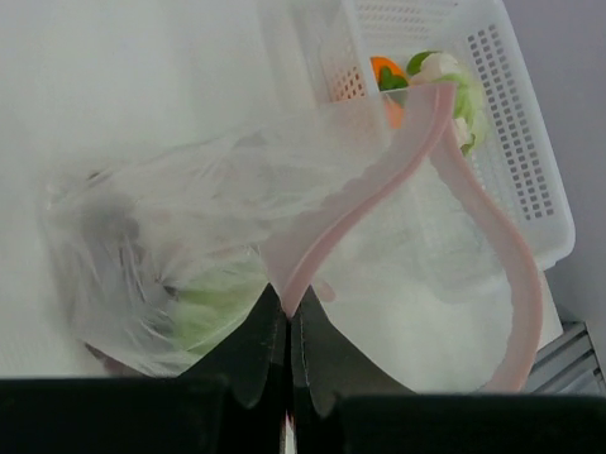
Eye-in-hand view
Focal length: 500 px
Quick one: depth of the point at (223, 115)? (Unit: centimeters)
about 49.6 cm
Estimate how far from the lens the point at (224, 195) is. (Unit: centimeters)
about 46.1 cm
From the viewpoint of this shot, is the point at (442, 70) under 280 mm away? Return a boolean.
false
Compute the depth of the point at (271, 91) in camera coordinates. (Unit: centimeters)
about 53.4 cm
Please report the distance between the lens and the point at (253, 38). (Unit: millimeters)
about 537 mm
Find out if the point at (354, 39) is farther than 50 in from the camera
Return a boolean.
false
